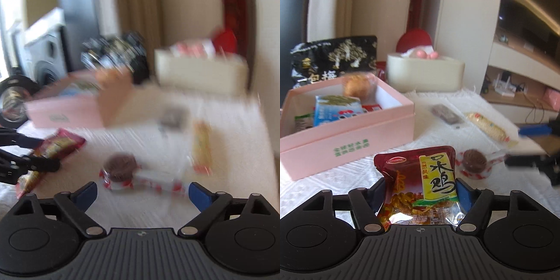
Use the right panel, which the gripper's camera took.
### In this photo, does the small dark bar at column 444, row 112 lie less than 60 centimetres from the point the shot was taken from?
Yes

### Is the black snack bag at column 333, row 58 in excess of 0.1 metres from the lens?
Yes

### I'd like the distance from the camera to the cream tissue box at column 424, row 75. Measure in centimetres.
About 41.8 centimetres

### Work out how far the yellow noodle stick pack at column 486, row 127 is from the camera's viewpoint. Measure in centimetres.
About 30.7 centimetres

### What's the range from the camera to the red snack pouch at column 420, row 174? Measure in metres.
About 0.132 metres

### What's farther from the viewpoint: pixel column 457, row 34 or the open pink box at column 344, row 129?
Pixel column 457, row 34

